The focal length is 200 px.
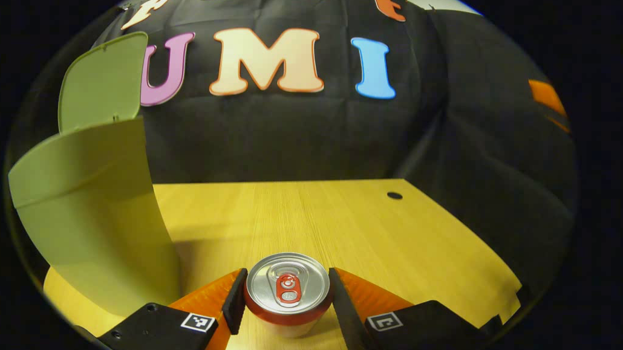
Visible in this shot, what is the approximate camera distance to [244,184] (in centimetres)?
60.6

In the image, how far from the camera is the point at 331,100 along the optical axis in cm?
58.3

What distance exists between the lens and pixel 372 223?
0.447 metres

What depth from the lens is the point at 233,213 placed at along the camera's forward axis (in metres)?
0.442

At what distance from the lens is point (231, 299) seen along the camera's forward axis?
0.084m

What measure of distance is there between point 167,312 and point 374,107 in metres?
0.727

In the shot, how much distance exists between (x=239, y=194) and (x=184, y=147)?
0.269m

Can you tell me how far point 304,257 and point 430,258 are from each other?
13.52 inches

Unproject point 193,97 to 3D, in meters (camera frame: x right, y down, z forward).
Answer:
(-0.356, -0.287, 0.478)

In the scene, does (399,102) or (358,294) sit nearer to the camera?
(358,294)

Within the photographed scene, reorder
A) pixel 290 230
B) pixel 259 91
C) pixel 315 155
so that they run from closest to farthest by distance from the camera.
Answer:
pixel 290 230
pixel 259 91
pixel 315 155

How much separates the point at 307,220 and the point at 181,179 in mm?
493

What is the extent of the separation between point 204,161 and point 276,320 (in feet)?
2.017

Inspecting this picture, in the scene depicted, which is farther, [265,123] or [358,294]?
[265,123]

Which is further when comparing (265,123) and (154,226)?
(265,123)

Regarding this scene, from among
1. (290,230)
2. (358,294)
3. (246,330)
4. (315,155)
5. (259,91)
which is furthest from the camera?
(315,155)

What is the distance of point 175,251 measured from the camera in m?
0.249

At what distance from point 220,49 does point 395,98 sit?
0.623 m

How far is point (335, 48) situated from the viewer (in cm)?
51.6

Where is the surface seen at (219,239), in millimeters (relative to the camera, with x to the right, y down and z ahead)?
(-187, 150, 343)

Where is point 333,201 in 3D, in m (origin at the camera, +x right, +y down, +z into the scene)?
(0.063, 0.084, 0.537)

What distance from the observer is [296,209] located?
1.595 ft

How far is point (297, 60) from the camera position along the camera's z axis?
510 millimetres
